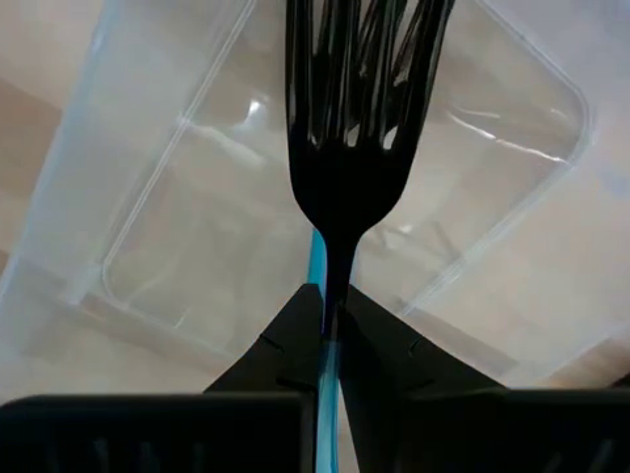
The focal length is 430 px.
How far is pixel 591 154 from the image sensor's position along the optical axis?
0.15 metres

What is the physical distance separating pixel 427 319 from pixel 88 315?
6.13 inches

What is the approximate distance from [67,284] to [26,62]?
94 mm

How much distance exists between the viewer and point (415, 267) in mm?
179

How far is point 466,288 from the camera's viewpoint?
0.606ft

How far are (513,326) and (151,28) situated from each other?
187 millimetres

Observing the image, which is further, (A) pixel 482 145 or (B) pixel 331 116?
(A) pixel 482 145

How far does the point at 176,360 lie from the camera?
209 millimetres

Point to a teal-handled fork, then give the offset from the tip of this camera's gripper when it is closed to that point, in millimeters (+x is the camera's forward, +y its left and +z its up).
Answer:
(356,107), offset (-3, -5, 50)

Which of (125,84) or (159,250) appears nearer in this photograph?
(125,84)

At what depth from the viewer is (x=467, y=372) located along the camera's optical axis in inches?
2.56

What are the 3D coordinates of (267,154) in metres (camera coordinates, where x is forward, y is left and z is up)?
(0.152, 0.017, 0.029)

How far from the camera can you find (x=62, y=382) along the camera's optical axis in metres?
0.22

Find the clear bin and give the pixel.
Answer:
(269,250)

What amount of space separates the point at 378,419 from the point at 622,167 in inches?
5.58

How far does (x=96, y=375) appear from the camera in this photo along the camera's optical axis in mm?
215

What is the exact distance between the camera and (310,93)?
0.11 meters

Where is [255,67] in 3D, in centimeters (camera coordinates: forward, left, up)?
(13.6, 1.9, 5.5)

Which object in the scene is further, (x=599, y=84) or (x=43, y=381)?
(x=43, y=381)
